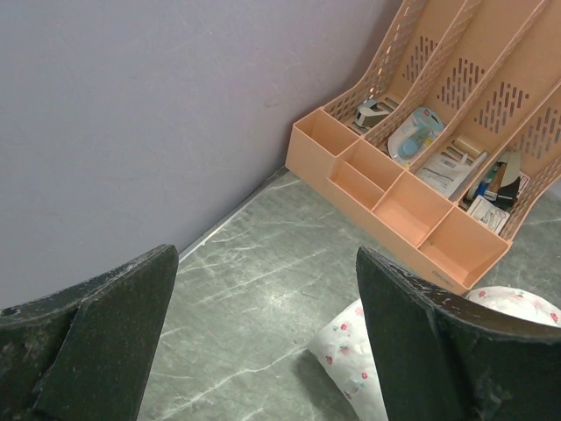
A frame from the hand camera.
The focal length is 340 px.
The surface at (428, 210) sits deeper in the scene than the surface at (489, 337), by 420 millimetres.
The distance from the surface at (284, 367) to the surface at (489, 337) is 367 millimetres.
Checking the surface at (236, 293) against the surface at (130, 85), the one with less depth is the surface at (130, 85).
